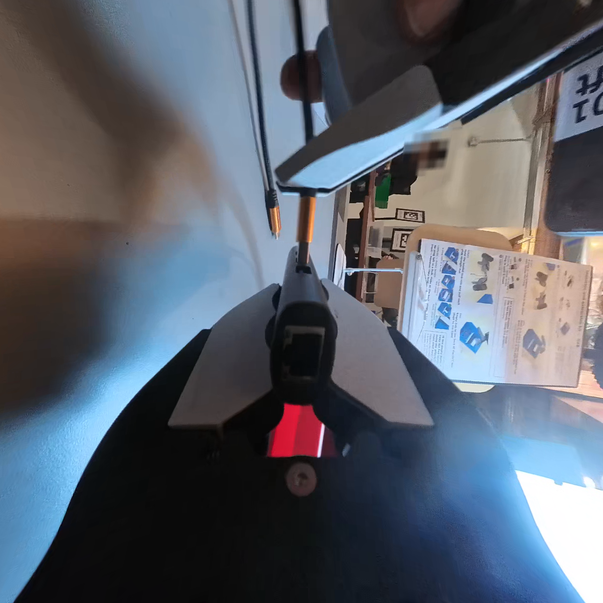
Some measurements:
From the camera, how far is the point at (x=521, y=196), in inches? Approximately 157.0 in.
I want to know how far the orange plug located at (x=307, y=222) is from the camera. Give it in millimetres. That's 103 mm.
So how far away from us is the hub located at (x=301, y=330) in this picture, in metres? That's 0.060 m.
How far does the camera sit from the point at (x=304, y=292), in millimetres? Around 67 mm.
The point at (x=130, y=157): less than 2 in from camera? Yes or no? No.
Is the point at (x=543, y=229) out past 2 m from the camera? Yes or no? Yes.
